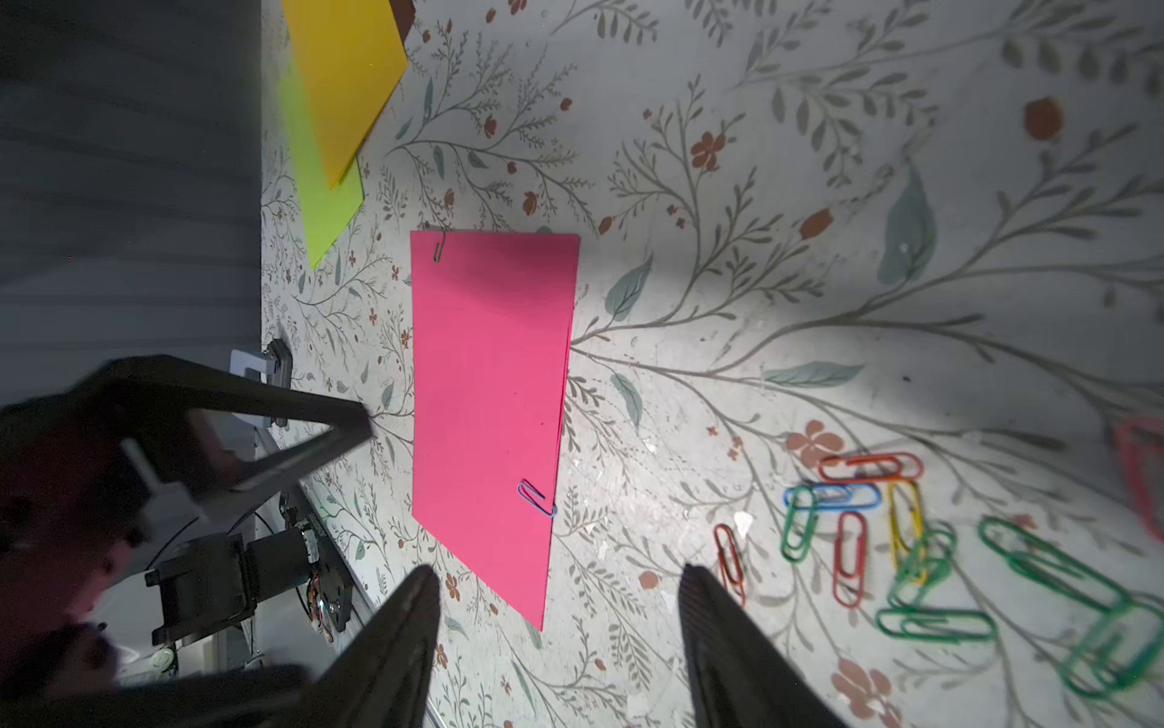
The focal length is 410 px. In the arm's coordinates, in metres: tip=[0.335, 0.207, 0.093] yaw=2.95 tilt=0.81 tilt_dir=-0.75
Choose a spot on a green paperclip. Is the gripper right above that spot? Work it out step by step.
Green paperclip: at (794, 552)
Where the gripper would land: (714, 483)
Gap right in the picture ≈ 0.029 m
Gap up in the picture ≈ -0.017 m
Picture right, in the arm's axes = (cos(yaw), sin(yaw)) = (cos(2.95), sin(2.95)) = (-0.982, 0.190)
Picture up, in the arm's axes = (-sin(yaw), cos(yaw)) = (-0.190, -0.982)
Move = gap right * picture right + gap up * picture up = 0.029 * (-0.982, 0.190) + (-0.017) * (-0.190, -0.982) = (-0.025, 0.022) m
Target = tip + move = (0.335, 0.207) + (-0.025, 0.022) = (0.310, 0.229) m
Distance to move = sqrt((-0.025)^2 + 0.022^2) = 0.033 m
Lined up (within 0.02 m)? 0.033 >= 0.02, so no
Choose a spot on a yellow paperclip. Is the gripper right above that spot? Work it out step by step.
Yellow paperclip: at (899, 547)
Where the gripper would land: (714, 483)
Gap right in the picture ≈ 0.057 m
Gap up in the picture ≈ -0.004 m
Picture right, in the arm's axes = (cos(yaw), sin(yaw)) = (cos(2.95), sin(2.95)) = (-0.982, 0.190)
Picture up, in the arm's axes = (-sin(yaw), cos(yaw)) = (-0.190, -0.982)
Move = gap right * picture right + gap up * picture up = 0.057 * (-0.982, 0.190) + (-0.004) * (-0.190, -0.982) = (-0.055, 0.015) m
Target = tip + move = (0.335, 0.207) + (-0.055, 0.015) = (0.280, 0.222) m
Distance to move = sqrt((-0.055)^2 + 0.015^2) = 0.057 m
Lined up (within 0.02 m)? 0.057 >= 0.02, so no
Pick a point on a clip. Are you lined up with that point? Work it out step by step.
Clip: at (855, 574)
Where the gripper would land: (714, 483)
Gap right in the picture ≈ 0.046 m
Gap up in the picture ≈ -0.017 m
Picture right, in the arm's axes = (cos(yaw), sin(yaw)) = (cos(2.95), sin(2.95)) = (-0.982, 0.190)
Picture up, in the arm's axes = (-sin(yaw), cos(yaw)) = (-0.190, -0.982)
Move = gap right * picture right + gap up * picture up = 0.046 * (-0.982, 0.190) + (-0.017) * (-0.190, -0.982) = (-0.042, 0.025) m
Target = tip + move = (0.335, 0.207) + (-0.042, 0.025) = (0.293, 0.232) m
Distance to move = sqrt((-0.042)^2 + 0.025^2) = 0.049 m
Lined up (within 0.02 m)? 0.049 >= 0.02, so no
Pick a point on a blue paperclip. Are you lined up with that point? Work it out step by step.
Blue paperclip: at (834, 494)
Where the gripper would land: (714, 483)
Gap right in the picture ≈ 0.039 m
Gap up in the picture ≈ 0.007 m (as if seen from straight overhead; perspective puts the point's pixel below the landing spot)
Picture right, in the arm's axes = (cos(yaw), sin(yaw)) = (cos(2.95), sin(2.95)) = (-0.982, 0.190)
Picture up, in the arm's axes = (-sin(yaw), cos(yaw)) = (-0.190, -0.982)
Move = gap right * picture right + gap up * picture up = 0.039 * (-0.982, 0.190) + 0.007 * (-0.190, -0.982) = (-0.040, 0.001) m
Target = tip + move = (0.335, 0.207) + (-0.040, 0.001) = (0.295, 0.208) m
Distance to move = sqrt((-0.040)^2 + 0.001^2) = 0.040 m
Lined up (within 0.02 m)? 0.040 >= 0.02, so no
